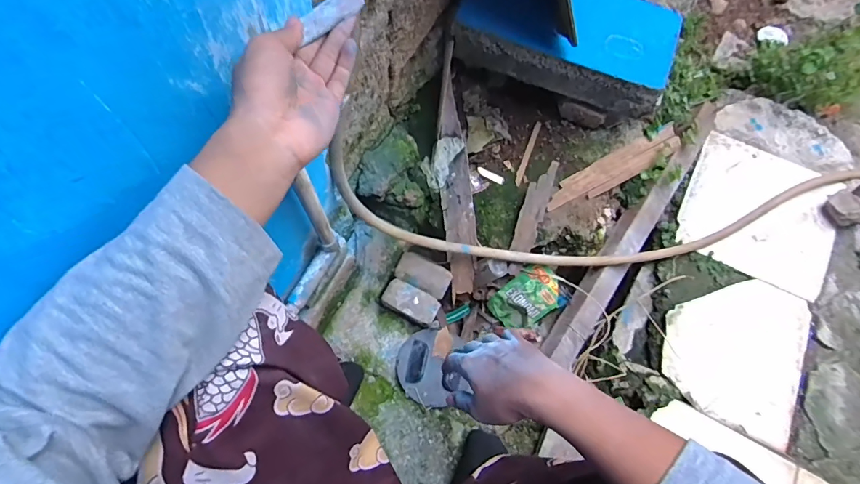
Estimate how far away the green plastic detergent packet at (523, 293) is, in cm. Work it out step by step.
Edges: (501, 324), (557, 277)
True size ~ 14.6 cm
Apparent size = sqrt((557 - 501)**2 + (324 - 277)**2) = 73 px
Focal length ~ 440 px
Depth = focal length * true size / apparent size = 440 * 14.6 / 73 = 88.0 cm
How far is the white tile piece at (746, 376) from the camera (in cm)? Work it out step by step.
Edges: (757, 279), (759, 442)
True size ~ 29.9 cm
Apparent size = sqrt((759 - 757)**2 + (442 - 279)**2) = 163 px
Depth = focal length * true size / apparent size = 440 * 29.9 / 163 = 80.7 cm
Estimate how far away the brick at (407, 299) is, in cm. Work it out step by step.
Edges: (385, 289), (436, 316)
True size ~ 11.1 cm
Apparent size = sqrt((436 - 385)**2 + (316 - 289)**2) = 58 px
Depth = focal length * true size / apparent size = 440 * 11.1 / 58 = 84.2 cm
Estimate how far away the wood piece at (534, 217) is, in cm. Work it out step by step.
Edges: (553, 160), (512, 274)
True size ~ 23.8 cm
Apparent size = sqrt((553 - 512)**2 + (274 - 160)**2) = 121 px
Depth = focal length * true size / apparent size = 440 * 23.8 / 121 = 86.5 cm
